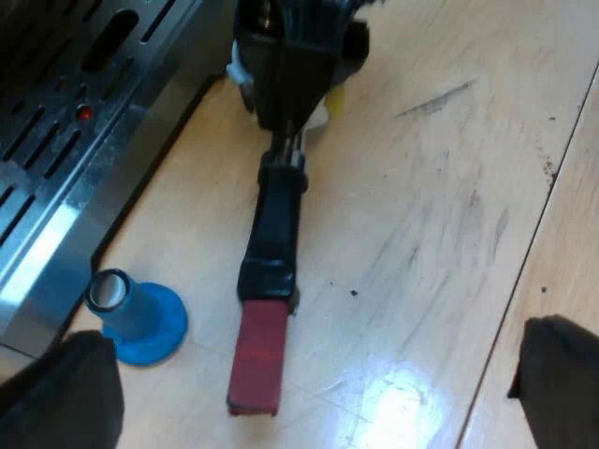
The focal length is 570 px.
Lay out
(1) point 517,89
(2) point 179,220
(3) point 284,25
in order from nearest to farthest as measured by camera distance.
(3) point 284,25 → (2) point 179,220 → (1) point 517,89

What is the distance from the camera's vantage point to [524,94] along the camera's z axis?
41.2 centimetres

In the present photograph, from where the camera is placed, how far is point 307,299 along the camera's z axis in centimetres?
35.3

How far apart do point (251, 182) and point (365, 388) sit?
155 millimetres

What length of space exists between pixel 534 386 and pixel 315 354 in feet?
0.760

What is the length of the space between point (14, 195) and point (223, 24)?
0.584ft

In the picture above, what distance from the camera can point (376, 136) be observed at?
0.400m

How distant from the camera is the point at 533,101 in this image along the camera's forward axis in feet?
1.345

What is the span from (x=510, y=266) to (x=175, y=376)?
21.7 cm

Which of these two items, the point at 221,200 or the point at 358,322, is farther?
the point at 221,200

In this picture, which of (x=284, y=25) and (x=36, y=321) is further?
(x=36, y=321)

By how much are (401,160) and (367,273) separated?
88 millimetres

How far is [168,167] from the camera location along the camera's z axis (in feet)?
1.287

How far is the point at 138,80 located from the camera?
35.4cm

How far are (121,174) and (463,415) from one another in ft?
0.818

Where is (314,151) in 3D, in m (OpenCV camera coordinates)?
(0.006, -0.062, 0.396)

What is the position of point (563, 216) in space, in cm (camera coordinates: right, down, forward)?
(16.7, -1.5, 37.3)

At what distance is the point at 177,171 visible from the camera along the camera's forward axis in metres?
0.391

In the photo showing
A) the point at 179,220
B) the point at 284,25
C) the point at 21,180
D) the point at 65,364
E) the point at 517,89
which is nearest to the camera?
the point at 65,364

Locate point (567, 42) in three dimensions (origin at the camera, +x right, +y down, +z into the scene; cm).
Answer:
(19.6, -14.8, 43.1)

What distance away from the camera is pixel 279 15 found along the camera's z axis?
0.816ft

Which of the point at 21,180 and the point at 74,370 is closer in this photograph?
the point at 74,370

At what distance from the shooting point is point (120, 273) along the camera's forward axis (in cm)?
28.9
